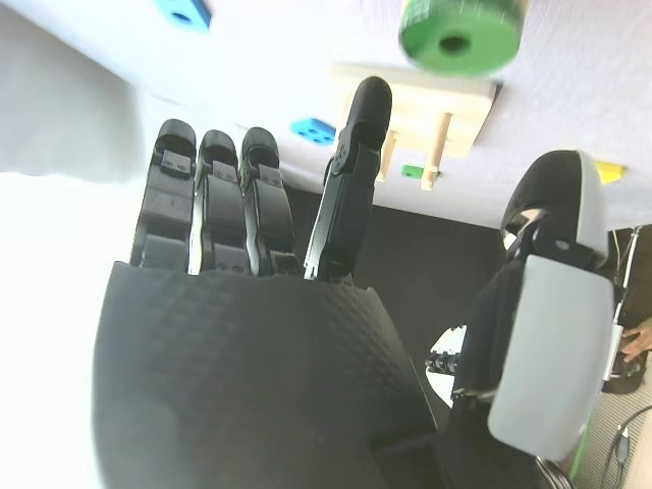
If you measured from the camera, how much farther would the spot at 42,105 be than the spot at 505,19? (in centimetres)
21.0
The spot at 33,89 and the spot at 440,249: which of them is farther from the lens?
spot at 440,249
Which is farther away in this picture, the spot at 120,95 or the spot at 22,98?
spot at 120,95
